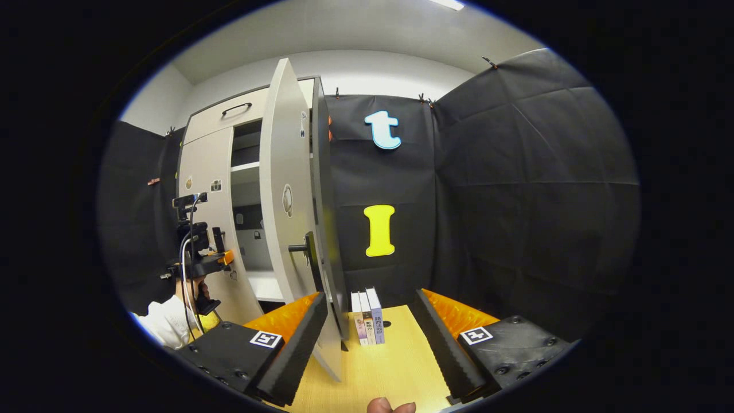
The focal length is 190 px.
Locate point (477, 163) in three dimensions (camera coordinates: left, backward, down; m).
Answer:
(-0.459, -0.646, -0.227)

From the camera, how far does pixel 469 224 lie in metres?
0.72

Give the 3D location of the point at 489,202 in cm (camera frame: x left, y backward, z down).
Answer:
(-47.6, -60.9, -3.7)

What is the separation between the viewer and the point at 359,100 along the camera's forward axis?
2.812ft

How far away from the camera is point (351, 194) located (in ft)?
2.87

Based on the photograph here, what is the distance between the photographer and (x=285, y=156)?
23.1 cm

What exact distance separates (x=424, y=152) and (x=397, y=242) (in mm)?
570

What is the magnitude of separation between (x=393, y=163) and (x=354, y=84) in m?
0.63

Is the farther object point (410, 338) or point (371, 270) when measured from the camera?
point (371, 270)

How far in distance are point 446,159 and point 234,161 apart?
1.00 meters

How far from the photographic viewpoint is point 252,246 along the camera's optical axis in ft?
2.12

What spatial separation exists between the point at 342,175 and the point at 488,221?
2.265ft

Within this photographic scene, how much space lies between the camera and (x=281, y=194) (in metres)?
0.21

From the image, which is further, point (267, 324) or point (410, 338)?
point (410, 338)

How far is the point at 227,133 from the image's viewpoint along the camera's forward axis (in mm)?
350

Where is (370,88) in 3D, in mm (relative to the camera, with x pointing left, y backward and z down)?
(-15, -885, -850)

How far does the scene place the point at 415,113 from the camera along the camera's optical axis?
916mm

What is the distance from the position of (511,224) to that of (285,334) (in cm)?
70.6

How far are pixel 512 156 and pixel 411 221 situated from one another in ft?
2.00

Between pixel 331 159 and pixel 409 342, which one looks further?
pixel 331 159

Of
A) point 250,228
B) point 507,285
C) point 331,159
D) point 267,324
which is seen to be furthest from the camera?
point 331,159

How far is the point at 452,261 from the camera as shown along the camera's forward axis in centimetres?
83.9

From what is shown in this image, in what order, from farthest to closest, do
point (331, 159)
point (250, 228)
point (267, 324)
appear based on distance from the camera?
point (331, 159) > point (250, 228) > point (267, 324)
